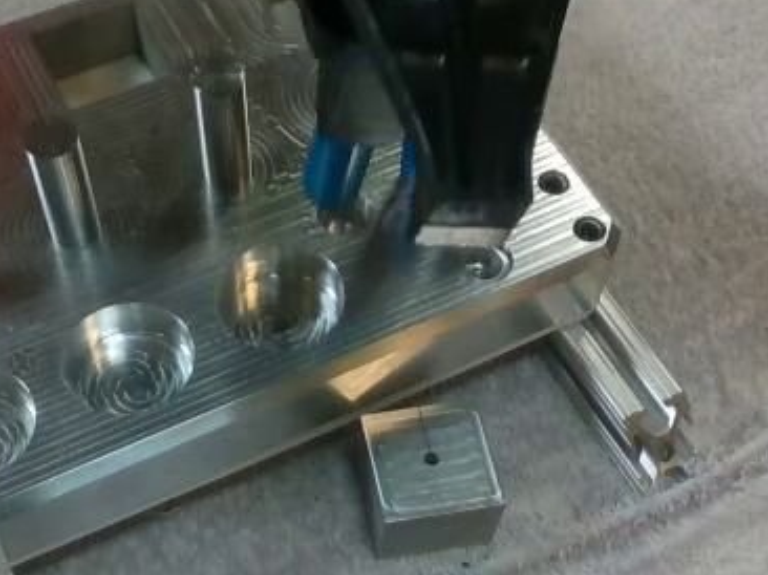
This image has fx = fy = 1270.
| the square block grasp width | 4 cm |
